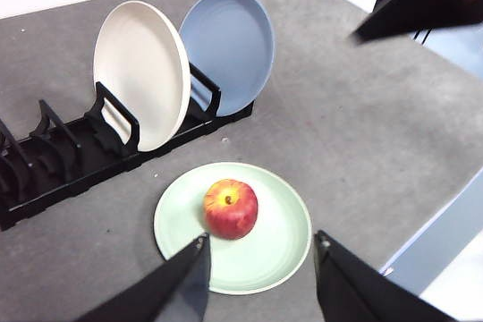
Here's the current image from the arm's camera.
The green plate is at a depth of 51.3 cm.
The true width of the apple is 6.8 cm.
The range from the camera to the apple is 48.6 cm.
